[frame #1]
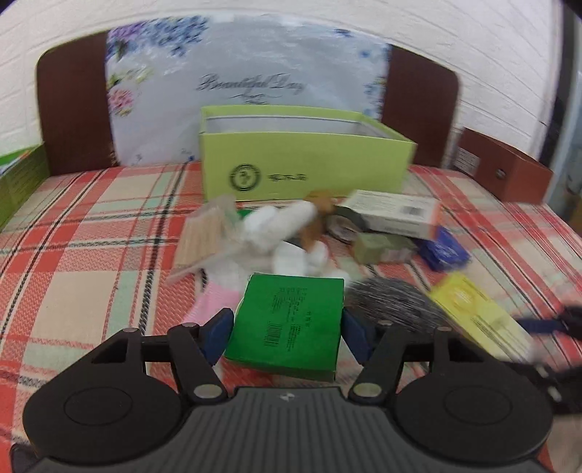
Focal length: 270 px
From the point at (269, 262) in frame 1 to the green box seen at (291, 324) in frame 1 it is 9.6 cm.
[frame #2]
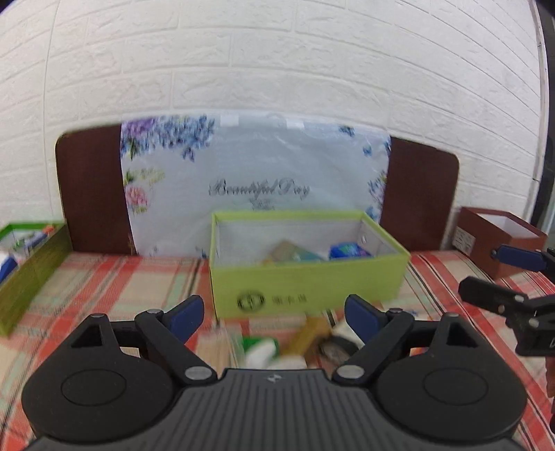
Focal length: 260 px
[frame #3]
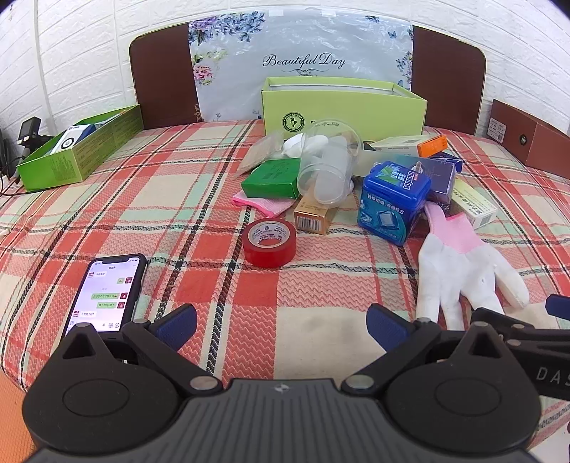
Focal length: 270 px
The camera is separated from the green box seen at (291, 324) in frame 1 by 12.6 cm.
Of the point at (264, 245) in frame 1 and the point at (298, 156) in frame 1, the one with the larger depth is the point at (298, 156) in frame 1.
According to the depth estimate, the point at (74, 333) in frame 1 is 15.5 cm from the camera.
